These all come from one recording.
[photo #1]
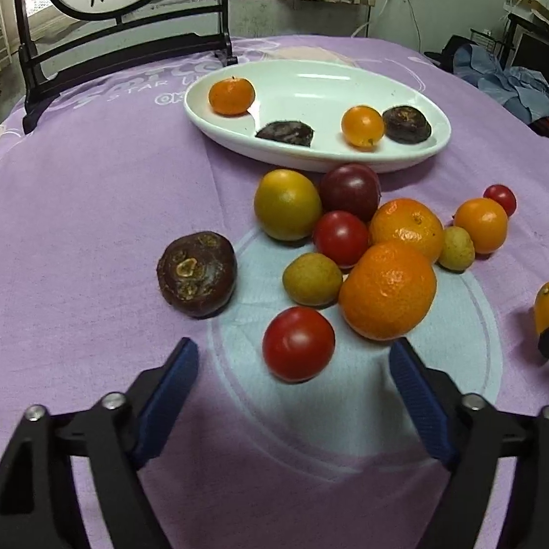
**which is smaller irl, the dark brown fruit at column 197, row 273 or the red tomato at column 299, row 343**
the red tomato

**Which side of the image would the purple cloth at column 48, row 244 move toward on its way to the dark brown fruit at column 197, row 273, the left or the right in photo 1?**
right

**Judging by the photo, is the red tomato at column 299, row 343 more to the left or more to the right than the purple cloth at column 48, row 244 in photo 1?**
right

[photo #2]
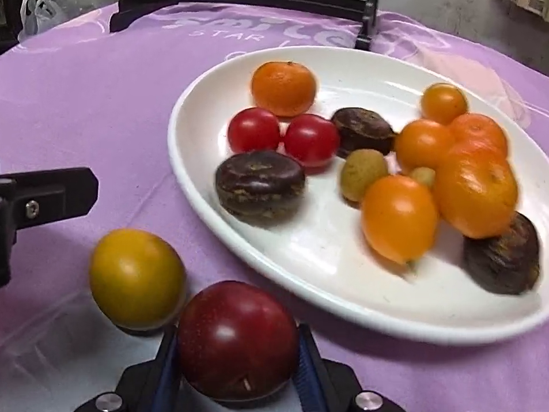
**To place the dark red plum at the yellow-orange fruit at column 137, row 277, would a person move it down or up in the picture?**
up

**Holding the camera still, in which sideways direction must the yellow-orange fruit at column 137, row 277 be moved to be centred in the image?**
right

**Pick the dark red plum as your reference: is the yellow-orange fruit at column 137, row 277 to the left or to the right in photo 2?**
left

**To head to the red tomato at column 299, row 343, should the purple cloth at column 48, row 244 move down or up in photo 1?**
down

